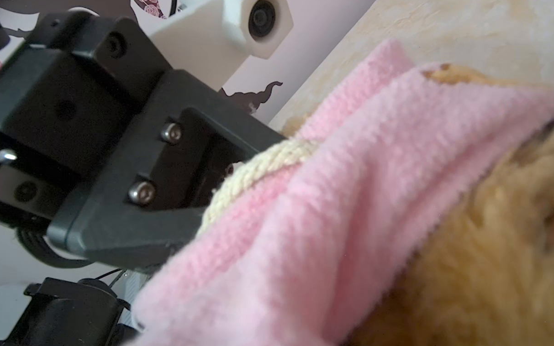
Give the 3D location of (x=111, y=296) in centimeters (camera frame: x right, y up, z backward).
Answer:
(-16.8, -11.7, -35.2)

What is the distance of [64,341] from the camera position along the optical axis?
30.0cm

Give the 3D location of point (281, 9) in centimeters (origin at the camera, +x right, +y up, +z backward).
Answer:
(0.3, 8.1, -15.6)

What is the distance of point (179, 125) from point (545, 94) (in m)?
0.105

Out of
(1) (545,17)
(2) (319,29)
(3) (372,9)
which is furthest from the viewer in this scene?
(2) (319,29)

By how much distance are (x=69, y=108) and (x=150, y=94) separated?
2.4 centimetres

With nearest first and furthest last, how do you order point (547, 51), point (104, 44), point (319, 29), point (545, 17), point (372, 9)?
1. point (104, 44)
2. point (547, 51)
3. point (545, 17)
4. point (372, 9)
5. point (319, 29)

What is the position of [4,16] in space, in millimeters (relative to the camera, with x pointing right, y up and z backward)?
(-398, 219, -483)

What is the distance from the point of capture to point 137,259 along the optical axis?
10.0 cm

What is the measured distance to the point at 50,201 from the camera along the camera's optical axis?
10.8 centimetres

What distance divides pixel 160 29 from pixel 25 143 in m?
0.069

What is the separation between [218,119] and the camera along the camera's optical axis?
0.111 metres

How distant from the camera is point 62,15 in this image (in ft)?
0.342

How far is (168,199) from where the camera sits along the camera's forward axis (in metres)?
0.111

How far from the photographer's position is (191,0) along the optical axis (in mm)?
146

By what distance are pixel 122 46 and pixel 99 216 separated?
0.051 m

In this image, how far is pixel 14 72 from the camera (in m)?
0.097

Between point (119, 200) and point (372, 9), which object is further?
point (372, 9)

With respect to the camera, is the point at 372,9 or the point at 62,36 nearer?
the point at 62,36

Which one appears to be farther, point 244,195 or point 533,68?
point 533,68

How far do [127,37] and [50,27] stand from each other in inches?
0.89

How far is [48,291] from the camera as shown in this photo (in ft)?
1.052
